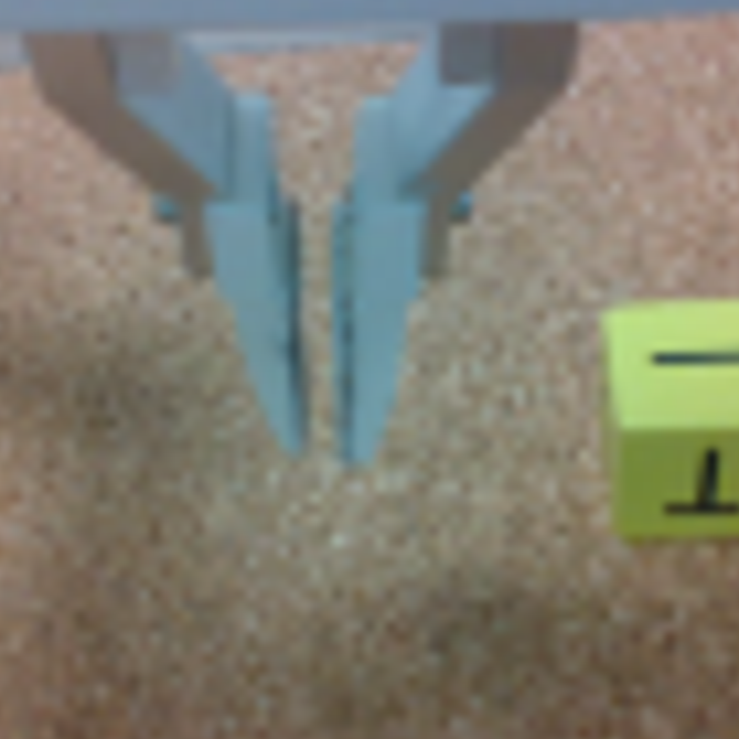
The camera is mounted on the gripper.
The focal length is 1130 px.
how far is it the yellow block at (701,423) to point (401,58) 19.6 centimeters
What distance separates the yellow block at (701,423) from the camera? 20.1 centimeters
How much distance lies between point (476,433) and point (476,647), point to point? 5.4 centimeters
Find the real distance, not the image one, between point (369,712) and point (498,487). 5.7 centimeters
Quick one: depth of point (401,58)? 35.7 centimeters
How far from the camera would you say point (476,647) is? 21.2 centimeters
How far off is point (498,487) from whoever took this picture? 23.8 centimeters
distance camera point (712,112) 32.1 centimeters
